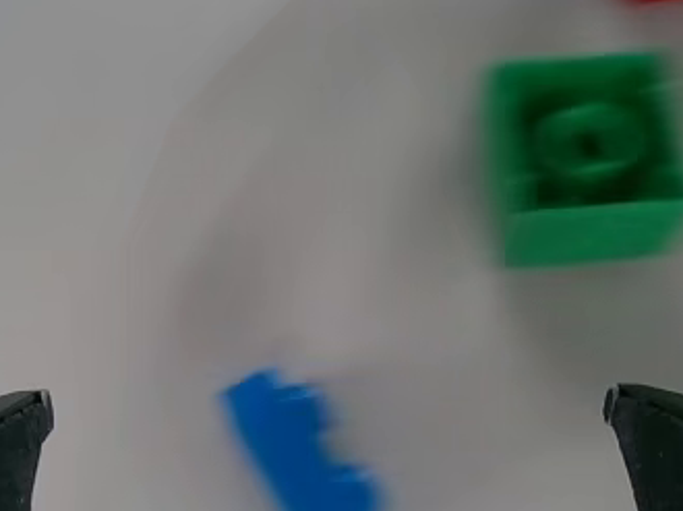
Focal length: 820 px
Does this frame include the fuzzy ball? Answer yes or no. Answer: No.
Give me the direct distance from the green block at (590, 160) to the spot at pixel (265, 435). Give it in inches. Answer: 3.6 inches.
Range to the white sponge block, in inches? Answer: Not in view.
What is the depth value of the spot at pixel (675, 121), in inches? Answer: 7.0 inches.
